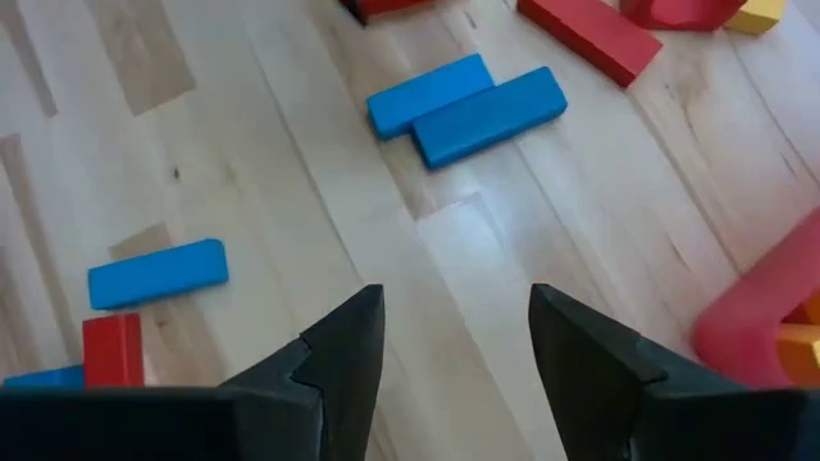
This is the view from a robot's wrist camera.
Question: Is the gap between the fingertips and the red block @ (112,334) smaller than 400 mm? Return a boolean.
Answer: true

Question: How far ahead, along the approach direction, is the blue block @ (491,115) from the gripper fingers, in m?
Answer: about 0.159 m

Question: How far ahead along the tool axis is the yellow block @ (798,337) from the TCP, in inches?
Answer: about 2.3 in

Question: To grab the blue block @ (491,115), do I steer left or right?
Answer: right

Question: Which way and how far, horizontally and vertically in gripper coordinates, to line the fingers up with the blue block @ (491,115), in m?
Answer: right 0.033 m, up 0.033 m

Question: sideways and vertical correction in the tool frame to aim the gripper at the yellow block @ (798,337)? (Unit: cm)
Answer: right 15.8 cm, down 5.2 cm

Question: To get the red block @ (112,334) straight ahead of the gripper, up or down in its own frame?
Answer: down

